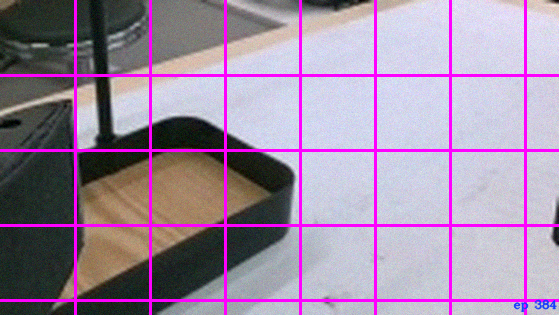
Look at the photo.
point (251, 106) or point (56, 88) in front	Point (251, 106).
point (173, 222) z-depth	31.8 centimetres.
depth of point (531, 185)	37.9 centimetres.
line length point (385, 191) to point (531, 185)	8.8 centimetres.
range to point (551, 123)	44.6 centimetres.
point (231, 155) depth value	35.8 centimetres.
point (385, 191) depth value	36.7 centimetres.
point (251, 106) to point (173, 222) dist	15.4 centimetres.
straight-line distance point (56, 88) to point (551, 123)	174.6 centimetres.
